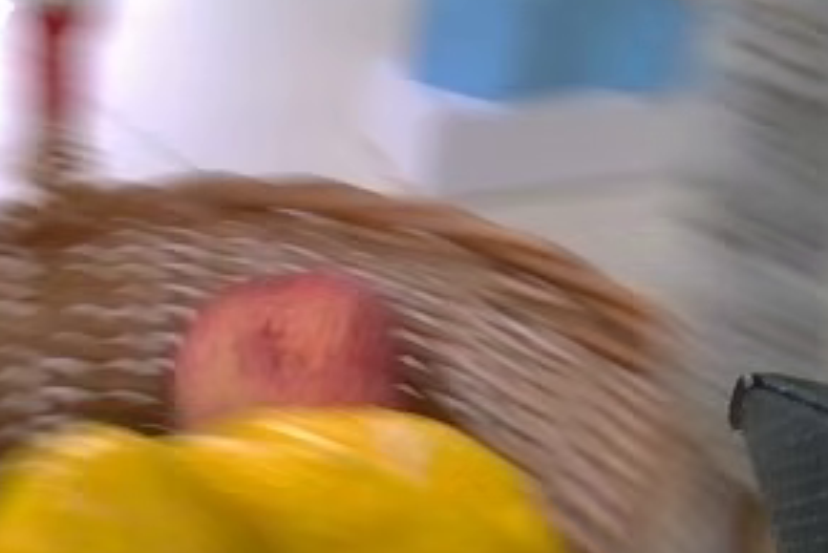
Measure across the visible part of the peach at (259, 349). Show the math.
True span ≈ 5.4 cm
Edges: (175, 358), (397, 335)
Span in the image = √((397 - 175)² + (358 - 335)²) = 223 px
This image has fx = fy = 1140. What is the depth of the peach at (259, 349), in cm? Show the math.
Depth = focal length · true span / span in the image = 1140 · 5.4 / 223 = 27.6 cm
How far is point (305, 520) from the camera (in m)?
0.208
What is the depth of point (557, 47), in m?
0.477
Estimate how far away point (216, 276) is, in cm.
28.7
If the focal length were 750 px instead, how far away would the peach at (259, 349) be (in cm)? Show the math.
Depth = focal length · true span / span in the image = 750 · 5.4 / 223 = 18.2 cm
